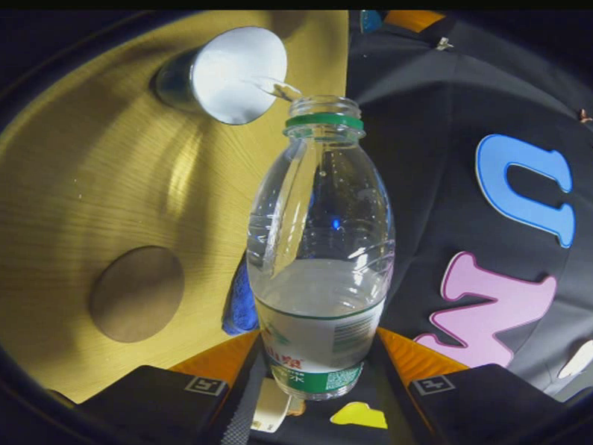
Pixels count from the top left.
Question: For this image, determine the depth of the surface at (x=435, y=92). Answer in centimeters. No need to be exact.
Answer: 57

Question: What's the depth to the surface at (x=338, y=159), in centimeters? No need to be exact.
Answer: 9

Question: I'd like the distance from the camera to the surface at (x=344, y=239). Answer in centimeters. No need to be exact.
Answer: 9

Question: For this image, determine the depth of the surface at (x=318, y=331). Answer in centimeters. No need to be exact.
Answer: 9

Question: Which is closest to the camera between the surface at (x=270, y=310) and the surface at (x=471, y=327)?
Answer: surface at (x=270, y=310)

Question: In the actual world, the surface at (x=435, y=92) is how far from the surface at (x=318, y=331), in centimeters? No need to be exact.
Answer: 82

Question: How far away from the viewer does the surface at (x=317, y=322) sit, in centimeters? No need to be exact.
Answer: 9

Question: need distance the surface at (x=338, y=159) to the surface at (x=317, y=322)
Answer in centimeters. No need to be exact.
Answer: 7

